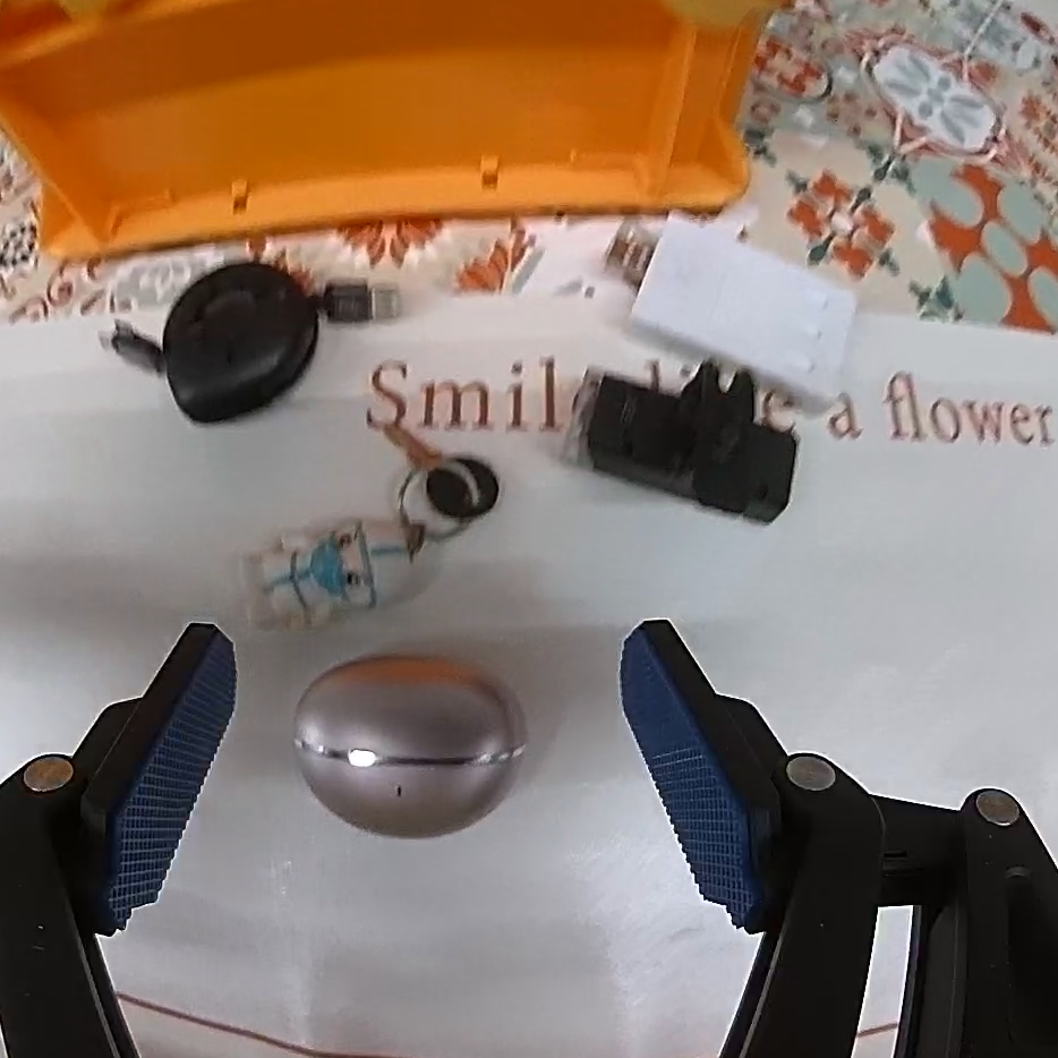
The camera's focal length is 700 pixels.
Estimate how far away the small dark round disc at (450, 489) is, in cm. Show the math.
True size ≈ 2.3 cm
Edges: (424, 489), (498, 489)
Size in the image = 498 − 424 = 74 px
Distance = focal length × true size / size in the image = 700 × 2.3 / 74 = 21.8 cm
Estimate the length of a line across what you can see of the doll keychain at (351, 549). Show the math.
True size ≈ 7.7 cm
Edges: (267, 627), (454, 457)
Size in the image = √((454 − 267)² + (627 − 457)²) = 253 px
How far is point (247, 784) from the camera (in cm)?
19.5
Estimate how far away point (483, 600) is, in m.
0.207
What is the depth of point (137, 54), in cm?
17.8
